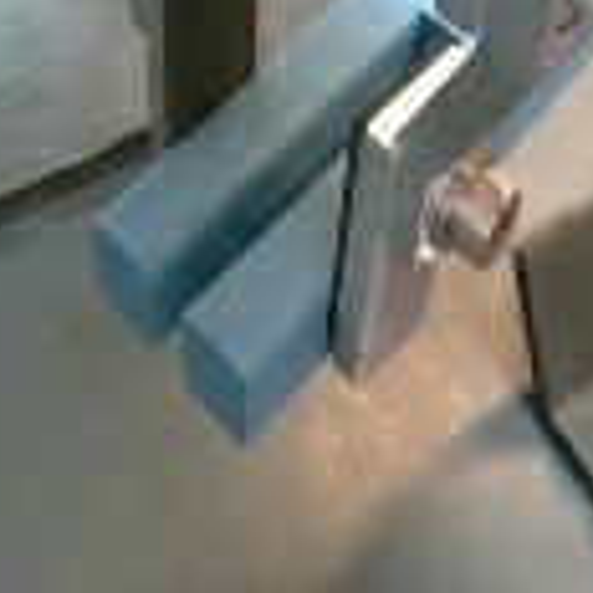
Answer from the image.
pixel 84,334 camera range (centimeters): 26.6
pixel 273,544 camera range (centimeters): 23.1
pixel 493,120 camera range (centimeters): 11.8
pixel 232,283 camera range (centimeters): 13.7
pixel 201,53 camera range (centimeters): 14.9
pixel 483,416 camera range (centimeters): 25.8
